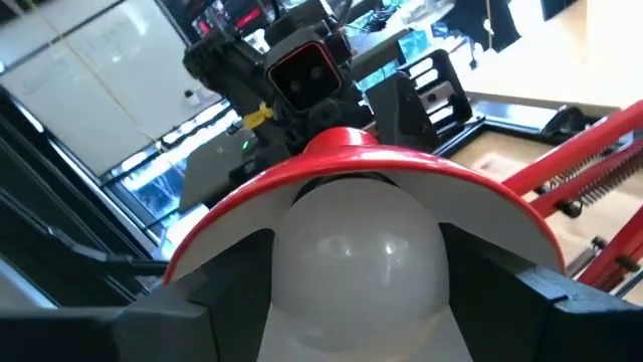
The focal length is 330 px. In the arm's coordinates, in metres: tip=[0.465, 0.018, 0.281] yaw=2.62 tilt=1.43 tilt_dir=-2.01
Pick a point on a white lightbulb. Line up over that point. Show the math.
White lightbulb: at (362, 251)
Spot straight below the gripper: (358, 237)
Gap right in the image ≈ 0.005 m
Gap up in the image ≈ -0.023 m
Image right, in the arm's axes = (cos(yaw), sin(yaw)) = (cos(2.62), sin(2.62)) = (-0.867, 0.498)
Image up, in the arm's axes = (-sin(yaw), cos(yaw)) = (-0.498, -0.867)
Move = gap right × image right + gap up × image up = 0.005 × (-0.867, 0.498) + (-0.023) × (-0.498, -0.867) = (0.007, 0.022) m
Target = tip + move = (0.465, 0.018) + (0.007, 0.022) = (0.472, 0.040) m
Length of the move = √(0.007² + 0.022²) = 0.023 m
Lined up before the move (within 0.02 m)? 0.023 ≥ 0.02, so no
